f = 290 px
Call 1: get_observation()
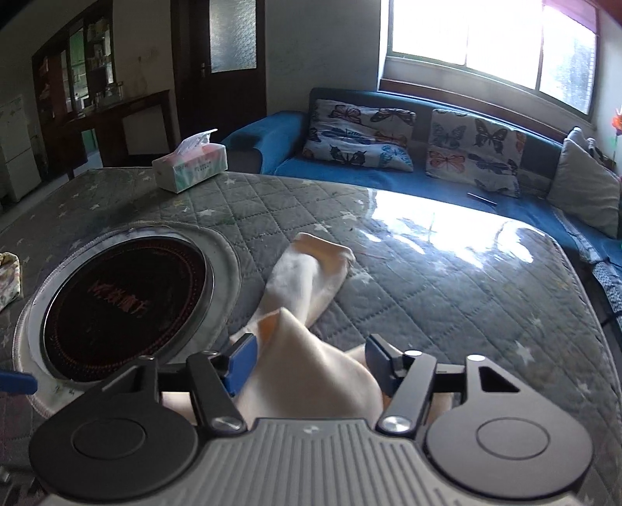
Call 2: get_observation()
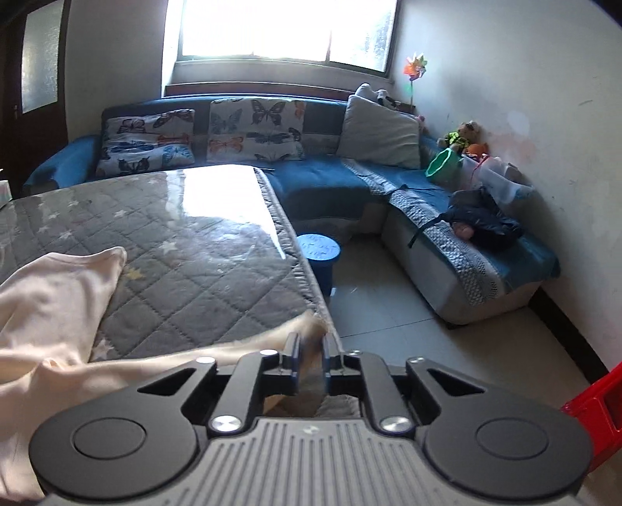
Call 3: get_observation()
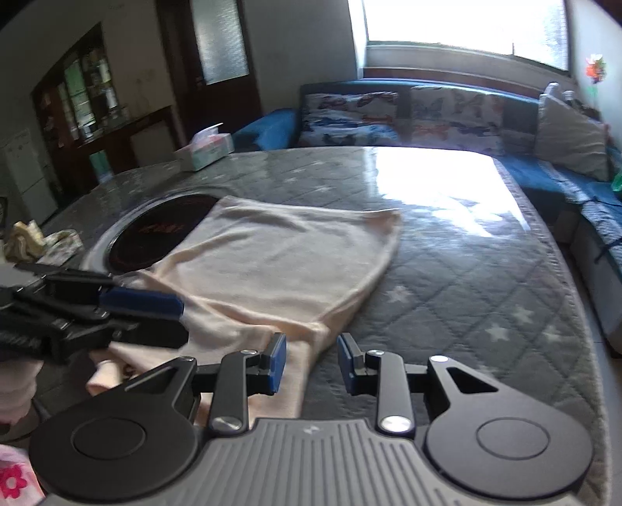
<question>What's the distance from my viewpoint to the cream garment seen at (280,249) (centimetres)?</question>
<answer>33.1 centimetres</answer>
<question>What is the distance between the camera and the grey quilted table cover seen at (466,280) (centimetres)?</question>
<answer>26.4 centimetres</answer>
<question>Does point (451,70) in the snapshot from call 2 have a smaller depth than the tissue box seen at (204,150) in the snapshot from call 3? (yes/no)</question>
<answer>no</answer>
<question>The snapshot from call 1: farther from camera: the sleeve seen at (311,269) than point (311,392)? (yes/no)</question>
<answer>yes</answer>
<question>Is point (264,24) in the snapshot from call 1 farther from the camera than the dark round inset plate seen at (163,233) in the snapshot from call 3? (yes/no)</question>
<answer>yes</answer>
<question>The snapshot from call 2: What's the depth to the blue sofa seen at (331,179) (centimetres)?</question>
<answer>148.0 centimetres</answer>
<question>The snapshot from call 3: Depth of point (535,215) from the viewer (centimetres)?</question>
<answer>33.6 centimetres</answer>
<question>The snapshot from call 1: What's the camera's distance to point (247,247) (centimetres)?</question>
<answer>33.9 centimetres</answer>
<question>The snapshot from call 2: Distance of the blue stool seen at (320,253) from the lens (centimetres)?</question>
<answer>118.8 centimetres</answer>
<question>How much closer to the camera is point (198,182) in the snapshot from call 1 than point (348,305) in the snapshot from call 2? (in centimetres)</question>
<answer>77.4 centimetres</answer>
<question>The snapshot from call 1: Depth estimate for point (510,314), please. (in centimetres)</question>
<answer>25.9 centimetres</answer>
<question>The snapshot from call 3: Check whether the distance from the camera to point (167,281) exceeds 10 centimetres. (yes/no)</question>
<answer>yes</answer>
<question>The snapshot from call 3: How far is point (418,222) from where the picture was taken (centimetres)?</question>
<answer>35.0 centimetres</answer>
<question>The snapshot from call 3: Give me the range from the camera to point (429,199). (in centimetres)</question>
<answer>39.2 centimetres</answer>
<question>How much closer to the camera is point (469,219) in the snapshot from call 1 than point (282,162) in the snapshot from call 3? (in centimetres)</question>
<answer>15.8 centimetres</answer>
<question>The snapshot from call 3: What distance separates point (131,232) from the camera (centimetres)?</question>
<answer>44.3 centimetres</answer>
